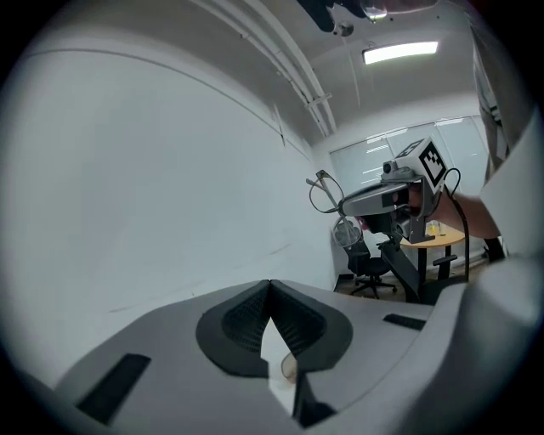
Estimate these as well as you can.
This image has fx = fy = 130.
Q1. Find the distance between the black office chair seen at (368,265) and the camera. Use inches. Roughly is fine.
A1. 54

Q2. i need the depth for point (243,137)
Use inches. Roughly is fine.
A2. 28

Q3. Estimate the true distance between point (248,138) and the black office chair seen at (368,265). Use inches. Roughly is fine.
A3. 75

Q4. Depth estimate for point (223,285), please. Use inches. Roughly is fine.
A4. 17

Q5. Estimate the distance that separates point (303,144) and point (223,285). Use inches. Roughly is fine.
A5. 86

